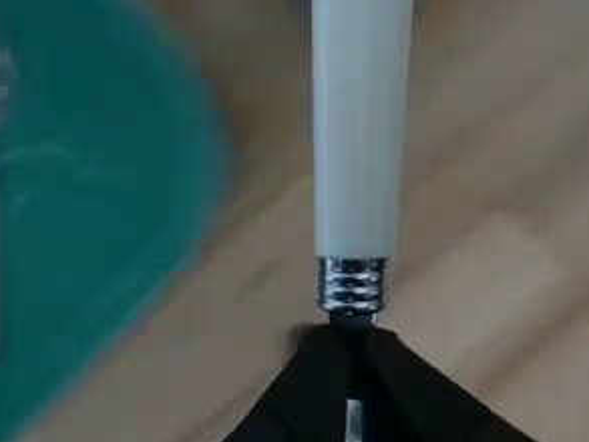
(1) Of the point at (274, 406) and the silver collar at (346, 288), which is a longer way from the camera?
Solution: The silver collar at (346, 288)
(2) Find the depth of the point at (244, 87). (in inches)
Solution: 11.6 inches
(3) Depth of the point at (565, 230) from the viewer in inches?
Solution: 11.2 inches
(4) What's farther from the viewpoint: the point at (447, 416) or the point at (153, 388)?
Solution: The point at (153, 388)
(5) does the point at (55, 83) exceed 6 inches in distance from the camera
Yes or no?
Solution: Yes
(6) need distance the silver collar at (346, 288) to the point at (274, 406)
(in inches)
Solution: 1.3 inches
(7) What distance is the point at (551, 29) from the camera at in inches?
Solution: 10.9 inches
